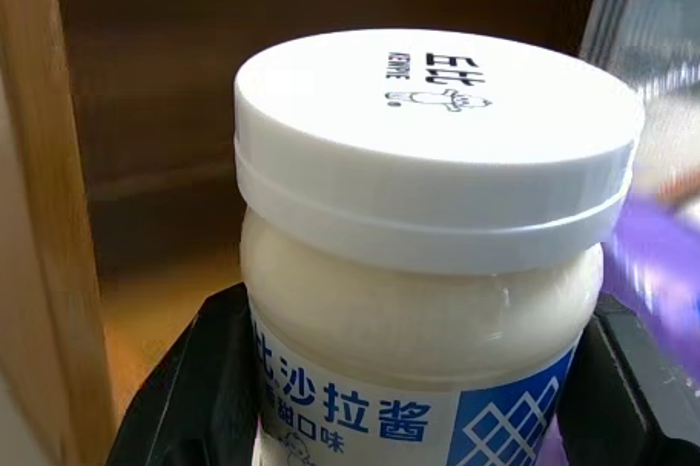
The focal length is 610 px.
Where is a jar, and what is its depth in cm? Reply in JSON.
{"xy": [433, 252], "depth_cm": 6.1}
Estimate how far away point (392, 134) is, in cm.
6.1
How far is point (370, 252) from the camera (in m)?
0.062
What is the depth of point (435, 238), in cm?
6.0
